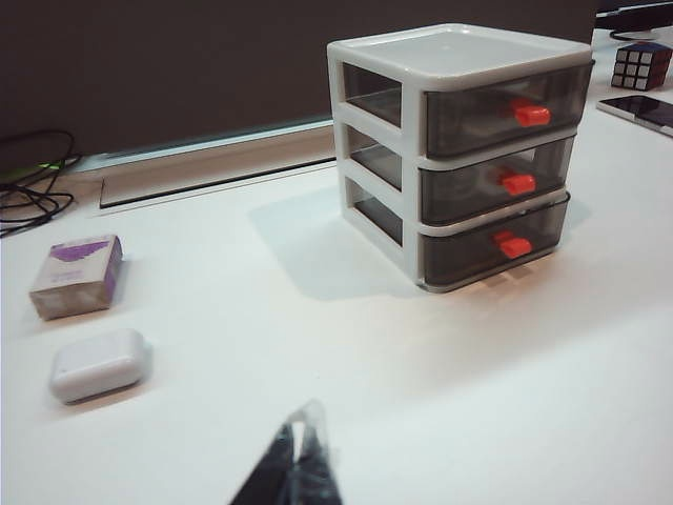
Question: Camera-wise, the white oval case at x=100, y=364 or the purple-and-white box at x=77, y=274, which is closer? Answer in a sentence.
Answer: Of the white oval case at x=100, y=364 and the purple-and-white box at x=77, y=274, nearest the camera position is the white oval case.

Question: Tell me whether the surface at x=296, y=375 is closer to the camera than the surface at x=27, y=169.
Answer: yes

Question: I want to know how far the surface at x=273, y=319 is from the camera. Answer in a sentence.
Answer: The surface at x=273, y=319 has a depth from the camera of 355 mm.

Question: What's the z-distance of the surface at x=123, y=128 from the camera? Answer in a sentence.
Answer: Relative to the camera, the surface at x=123, y=128 sits at a depth of 622 mm.

Question: What distance is the surface at x=202, y=103 from the camera at? Answer in a sentence.
Answer: Relative to the camera, the surface at x=202, y=103 sits at a depth of 637 mm.

Question: Please tell me the depth of the surface at x=280, y=382 as seen from the camera. Answer in a sentence.
Answer: The surface at x=280, y=382 is at a depth of 302 mm.

